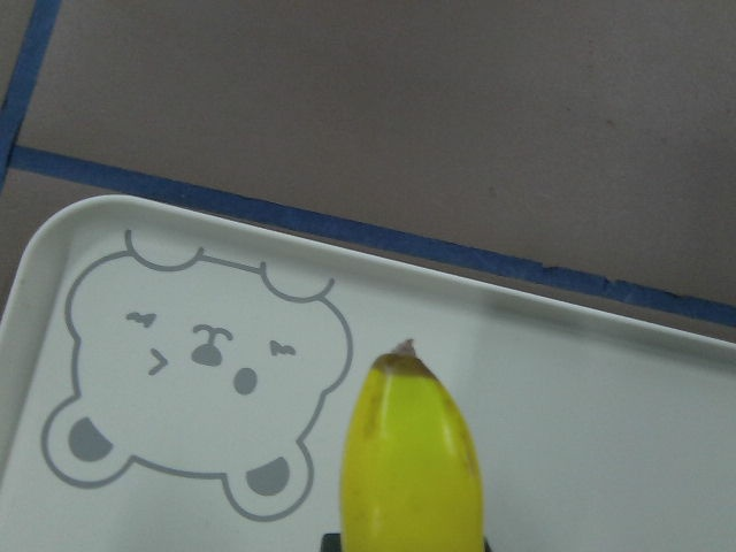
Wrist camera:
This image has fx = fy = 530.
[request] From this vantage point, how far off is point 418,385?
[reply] Approximately 14.4 centimetres.
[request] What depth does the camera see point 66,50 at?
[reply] The depth is 22.4 centimetres.
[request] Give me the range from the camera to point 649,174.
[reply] It's about 24.7 centimetres away.
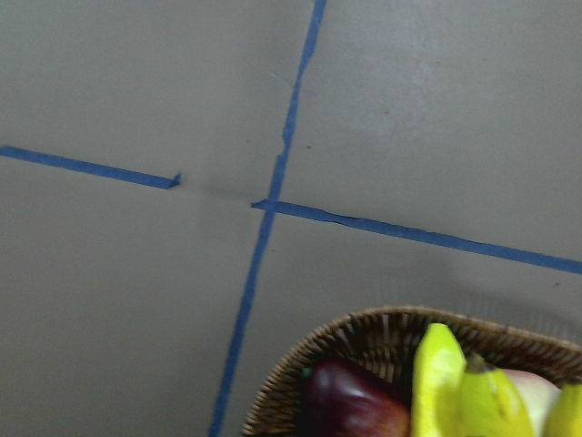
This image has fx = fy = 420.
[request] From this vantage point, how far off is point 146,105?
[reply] Approximately 38.5 centimetres.
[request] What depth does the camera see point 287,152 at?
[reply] The depth is 37.0 centimetres.
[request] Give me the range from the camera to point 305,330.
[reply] It's about 34.6 centimetres away.
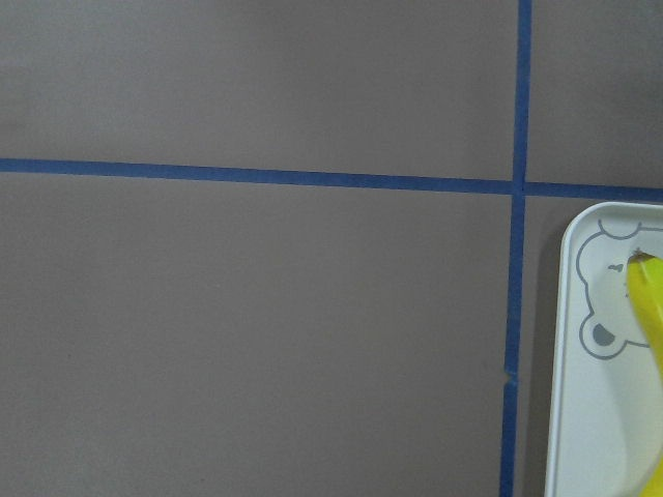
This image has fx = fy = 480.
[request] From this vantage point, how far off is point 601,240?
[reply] Approximately 34.5 centimetres.
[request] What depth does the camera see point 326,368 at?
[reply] The depth is 34.4 centimetres.
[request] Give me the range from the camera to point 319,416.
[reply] It's about 34.3 centimetres away.
